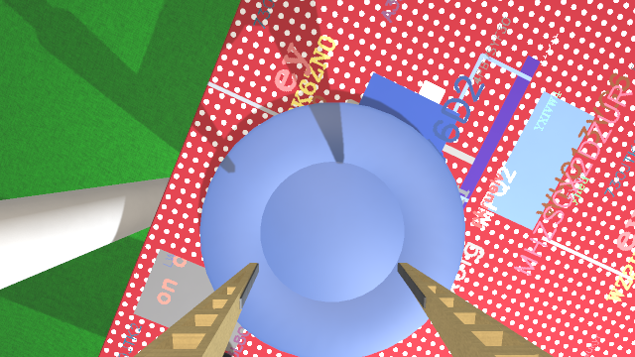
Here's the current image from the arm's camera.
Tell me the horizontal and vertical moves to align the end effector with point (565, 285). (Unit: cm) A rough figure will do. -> right: 24 cm, down: 6 cm
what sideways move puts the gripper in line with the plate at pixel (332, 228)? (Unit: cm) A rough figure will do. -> right: 1 cm
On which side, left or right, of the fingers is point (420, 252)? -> right
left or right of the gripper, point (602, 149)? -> right
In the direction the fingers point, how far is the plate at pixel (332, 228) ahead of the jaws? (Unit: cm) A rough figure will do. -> approx. 7 cm
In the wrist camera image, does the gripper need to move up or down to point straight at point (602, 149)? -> up
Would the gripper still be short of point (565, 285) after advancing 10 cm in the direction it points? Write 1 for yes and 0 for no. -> 0
